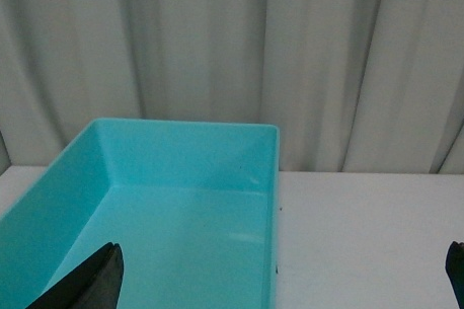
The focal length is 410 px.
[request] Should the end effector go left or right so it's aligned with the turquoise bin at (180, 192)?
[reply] left
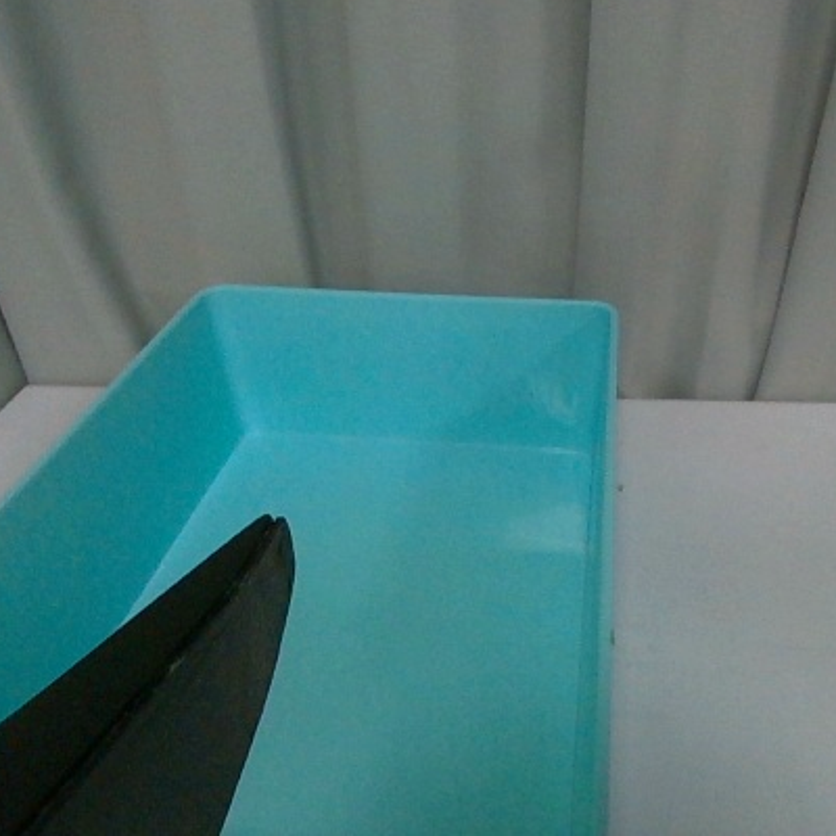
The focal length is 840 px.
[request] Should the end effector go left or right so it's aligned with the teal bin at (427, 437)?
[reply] left
